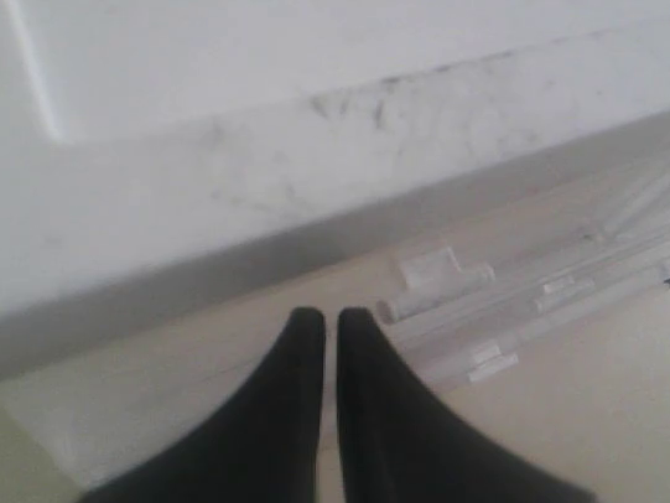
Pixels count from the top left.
Is point (522, 196) nearer the camera than point (285, 224), or is it the reverse?
A. point (285, 224) B. point (522, 196)
A
Is point (344, 245) in excess of 6 inches from the lens?
A. Yes B. No
B
How far from the camera would you say point (219, 206) is?
A. 0.6 inches B. 2.4 inches C. 5.1 inches D. 1.2 inches
B
Work out how far point (68, 72) is from the camera's viewpoint.
A. 2.7 inches B. 1.2 inches
A
What is the depth value of point (233, 14)?
A. 3.1 inches B. 5.4 inches C. 16.9 inches D. 9.6 inches
A
Does point (24, 103) lie beyond 4 inches of the camera?
A. Yes B. No
B
